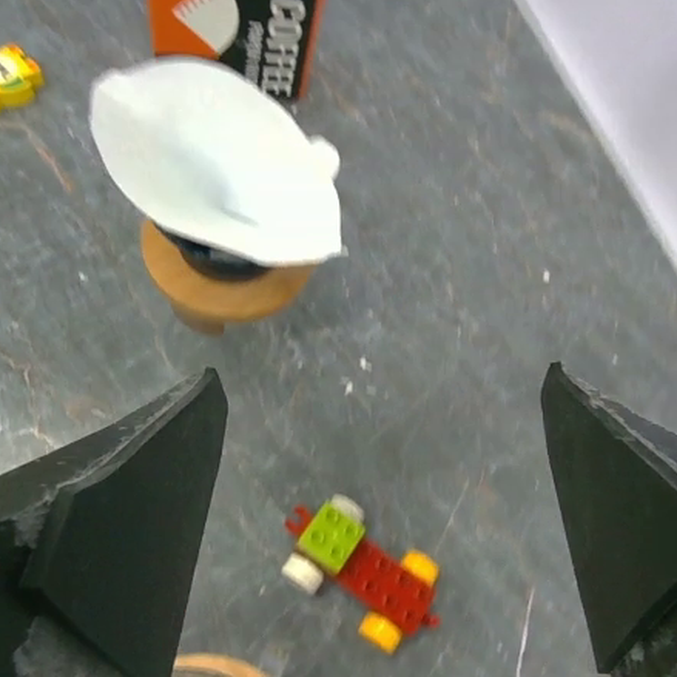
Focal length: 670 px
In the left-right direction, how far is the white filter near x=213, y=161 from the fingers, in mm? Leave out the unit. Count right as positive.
-78
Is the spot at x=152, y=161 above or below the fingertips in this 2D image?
above
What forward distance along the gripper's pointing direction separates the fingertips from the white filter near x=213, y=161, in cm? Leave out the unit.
15.9
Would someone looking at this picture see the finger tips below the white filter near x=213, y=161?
yes
